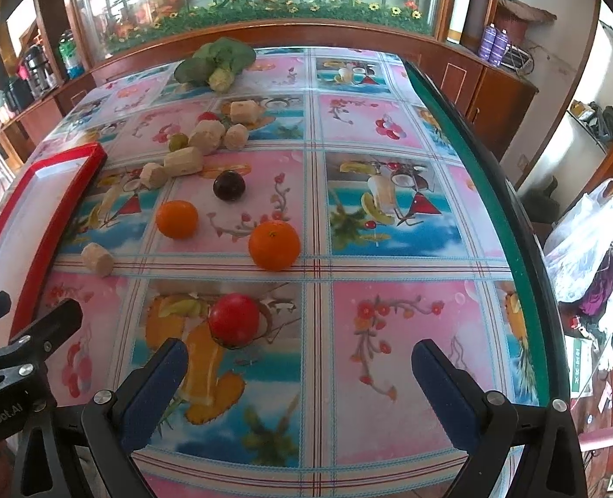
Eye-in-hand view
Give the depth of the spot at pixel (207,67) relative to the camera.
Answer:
About 323 mm.
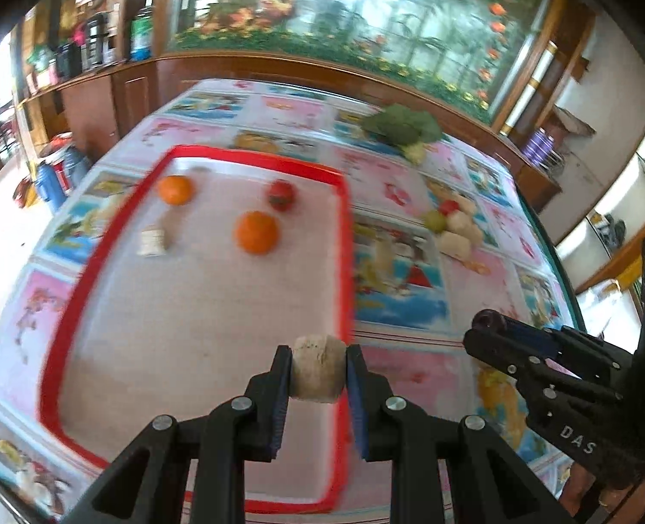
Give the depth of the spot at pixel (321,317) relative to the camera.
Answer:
About 196 mm.
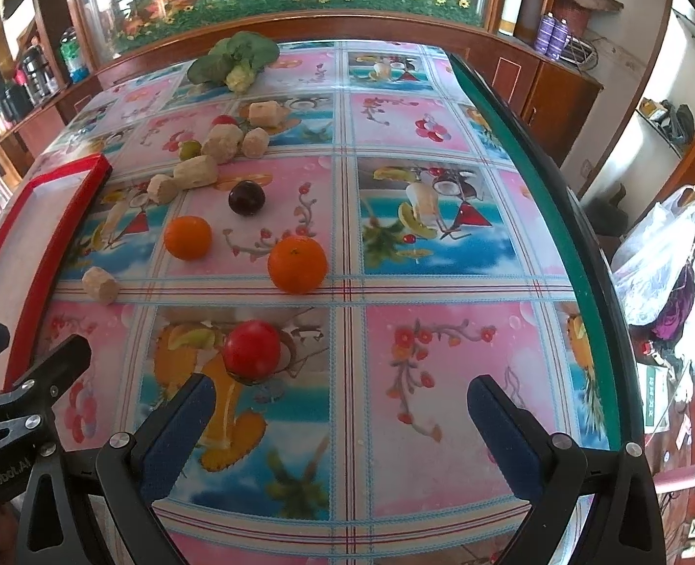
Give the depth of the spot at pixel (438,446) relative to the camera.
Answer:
About 141 mm.
